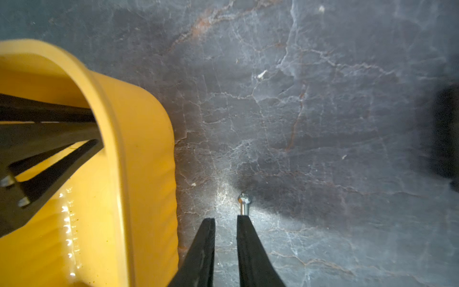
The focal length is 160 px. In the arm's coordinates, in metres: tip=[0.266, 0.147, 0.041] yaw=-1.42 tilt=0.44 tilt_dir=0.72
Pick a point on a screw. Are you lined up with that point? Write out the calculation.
Screw: at (244, 199)
Going straight down, the gripper lands at: (237, 203)
Error right in the image: about 0.006 m
Error up in the image: about 0.003 m
Image right, in the arm's axes = (cos(yaw), sin(yaw)) = (cos(-1.42), sin(-1.42)) = (0.150, -0.989)
Image up, in the arm's axes = (-sin(yaw), cos(yaw)) = (0.989, 0.150)
Move = error right * image right + error up * image up = 0.006 * (0.150, -0.989) + 0.003 * (0.989, 0.150) = (0.004, -0.005) m
New position = tip + move = (0.266, 0.147) + (0.004, -0.005) = (0.270, 0.142) m
Distance to move = sqrt(0.004^2 + (-0.005)^2) = 0.006 m
Lined up (within 0.02 m)? 0.006 < 0.02, so yes
